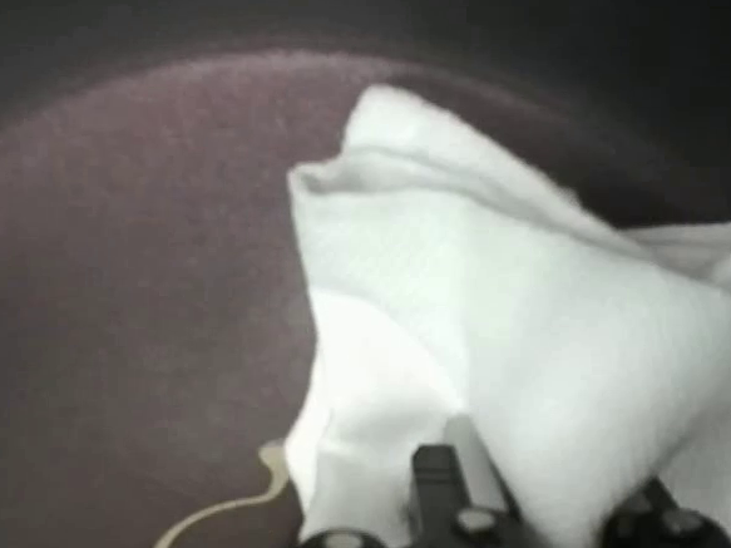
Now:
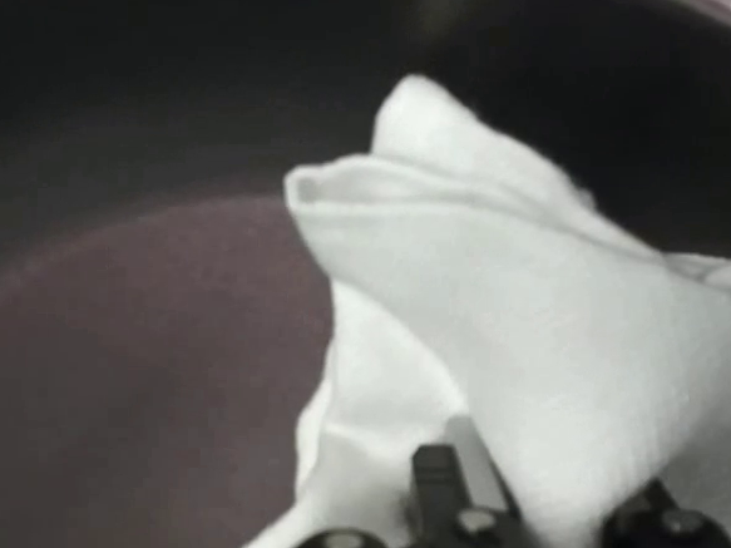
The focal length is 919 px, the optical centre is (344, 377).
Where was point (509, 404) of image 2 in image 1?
moved
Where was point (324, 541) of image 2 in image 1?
on the gripper
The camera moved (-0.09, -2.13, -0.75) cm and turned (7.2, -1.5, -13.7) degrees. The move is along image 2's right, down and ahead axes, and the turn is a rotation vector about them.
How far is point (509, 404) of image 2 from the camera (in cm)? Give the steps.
In image 1: it moved, so can't triangulate
Estimated depth ≈ 14.8 cm
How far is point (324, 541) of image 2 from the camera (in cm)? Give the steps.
In image 1: it moves with the camera, so can't triangulate
Estimated depth ≈ 12.2 cm
